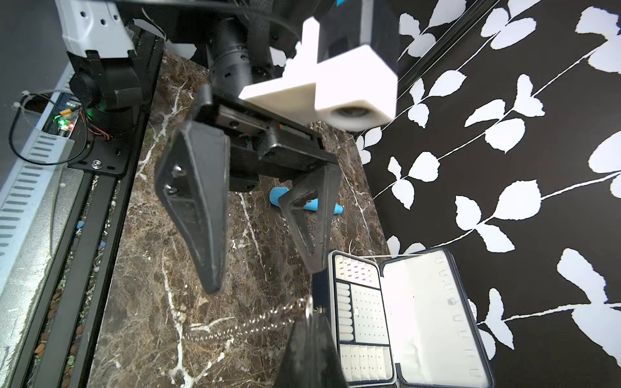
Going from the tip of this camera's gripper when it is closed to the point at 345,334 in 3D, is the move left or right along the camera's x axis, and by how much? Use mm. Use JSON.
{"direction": "right", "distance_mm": 72}

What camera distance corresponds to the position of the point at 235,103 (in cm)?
13.4

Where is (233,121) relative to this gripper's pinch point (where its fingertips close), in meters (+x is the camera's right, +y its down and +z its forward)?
(-0.046, -0.096, 0.039)

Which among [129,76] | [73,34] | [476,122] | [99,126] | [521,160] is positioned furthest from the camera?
[476,122]

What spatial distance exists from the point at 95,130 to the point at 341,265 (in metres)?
0.519

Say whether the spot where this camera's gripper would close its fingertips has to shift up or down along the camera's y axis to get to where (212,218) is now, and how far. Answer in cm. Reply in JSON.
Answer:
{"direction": "up", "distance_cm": 4.1}

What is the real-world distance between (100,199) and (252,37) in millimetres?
374

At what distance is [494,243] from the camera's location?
0.528m

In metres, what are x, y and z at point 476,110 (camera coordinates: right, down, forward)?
(0.470, -0.231, 0.603)

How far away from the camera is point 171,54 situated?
1.877ft

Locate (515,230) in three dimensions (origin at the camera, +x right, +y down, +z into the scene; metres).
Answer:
(0.482, 0.067, 0.502)

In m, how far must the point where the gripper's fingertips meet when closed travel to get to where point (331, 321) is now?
0.363

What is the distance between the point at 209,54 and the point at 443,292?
548 millimetres

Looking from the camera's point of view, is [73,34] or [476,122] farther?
[476,122]

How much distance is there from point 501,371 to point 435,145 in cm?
55.3

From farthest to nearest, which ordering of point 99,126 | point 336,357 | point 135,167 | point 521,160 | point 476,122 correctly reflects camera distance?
point 476,122 > point 521,160 > point 135,167 > point 99,126 > point 336,357

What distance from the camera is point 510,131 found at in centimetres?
53.7

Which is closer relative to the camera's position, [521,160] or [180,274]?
[180,274]

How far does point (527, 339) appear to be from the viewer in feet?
1.505

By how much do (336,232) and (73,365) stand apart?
525mm

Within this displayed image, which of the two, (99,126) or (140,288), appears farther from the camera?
(99,126)

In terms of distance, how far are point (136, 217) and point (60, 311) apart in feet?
0.464

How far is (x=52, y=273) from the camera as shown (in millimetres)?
287

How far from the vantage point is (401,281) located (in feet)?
1.714

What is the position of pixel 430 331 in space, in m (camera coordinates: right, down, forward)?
(0.255, 0.254, 0.448)

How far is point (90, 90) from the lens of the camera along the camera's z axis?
0.304 m

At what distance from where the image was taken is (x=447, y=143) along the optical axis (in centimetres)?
65.3
